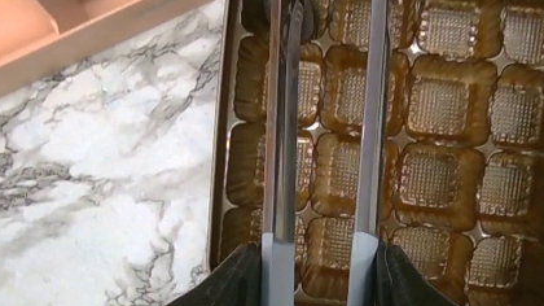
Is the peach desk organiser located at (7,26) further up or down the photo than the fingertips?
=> up
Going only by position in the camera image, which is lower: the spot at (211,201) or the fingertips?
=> the fingertips
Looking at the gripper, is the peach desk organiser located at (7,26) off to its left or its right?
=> left
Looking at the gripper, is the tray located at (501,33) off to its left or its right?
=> right
